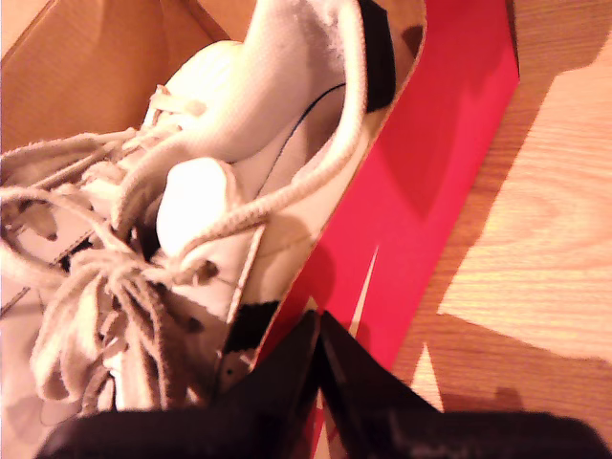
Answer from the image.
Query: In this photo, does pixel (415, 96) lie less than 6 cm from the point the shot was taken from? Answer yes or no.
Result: No
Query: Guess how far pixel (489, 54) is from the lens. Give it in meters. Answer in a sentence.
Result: In camera coordinates, pixel (489, 54) has a depth of 0.176 m.
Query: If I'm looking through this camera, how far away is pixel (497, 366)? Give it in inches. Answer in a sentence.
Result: In camera coordinates, pixel (497, 366) has a depth of 6.7 in.
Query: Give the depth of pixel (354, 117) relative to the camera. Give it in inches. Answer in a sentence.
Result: From the viewpoint of this photo, pixel (354, 117) is 4.6 in away.
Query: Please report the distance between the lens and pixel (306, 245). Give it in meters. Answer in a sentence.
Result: The range from the camera to pixel (306, 245) is 0.119 m.
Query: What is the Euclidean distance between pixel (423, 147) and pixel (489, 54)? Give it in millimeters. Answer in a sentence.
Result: Going straight from pixel (423, 147) to pixel (489, 54) covers 58 mm.
